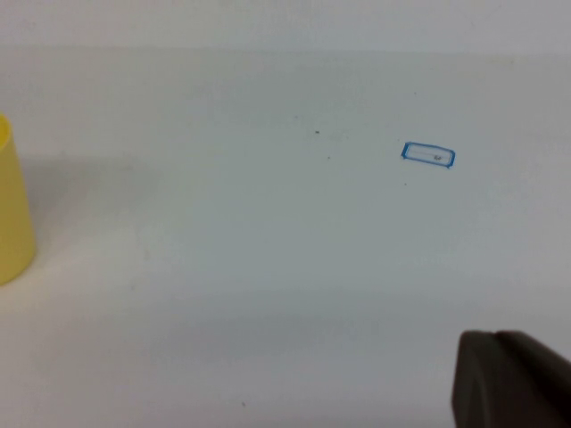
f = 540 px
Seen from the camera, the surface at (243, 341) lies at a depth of 276 millimetres.
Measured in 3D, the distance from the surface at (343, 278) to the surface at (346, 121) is 160 millimetres.
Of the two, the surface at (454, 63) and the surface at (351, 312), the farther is the surface at (454, 63).
